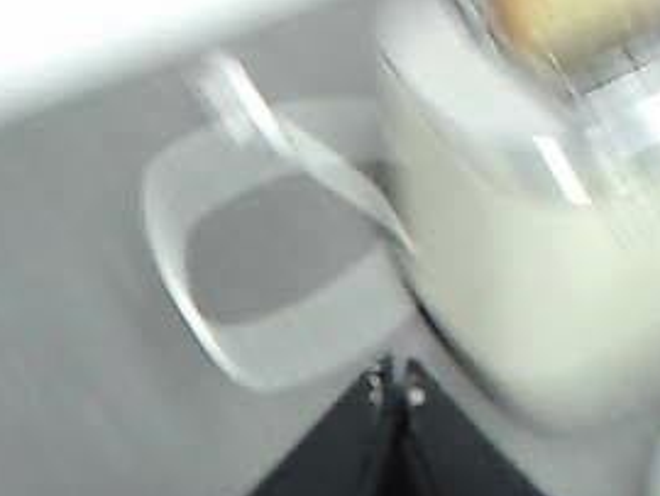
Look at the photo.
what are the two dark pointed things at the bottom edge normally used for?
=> gripping objects
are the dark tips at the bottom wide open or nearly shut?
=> nearly shut
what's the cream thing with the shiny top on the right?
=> looks like a toaster
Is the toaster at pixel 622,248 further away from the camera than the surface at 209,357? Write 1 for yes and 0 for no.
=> 0
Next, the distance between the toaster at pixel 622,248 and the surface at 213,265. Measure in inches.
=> about 11.5 inches
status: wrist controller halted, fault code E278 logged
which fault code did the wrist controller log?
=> The wrist controller logged fault code E278.
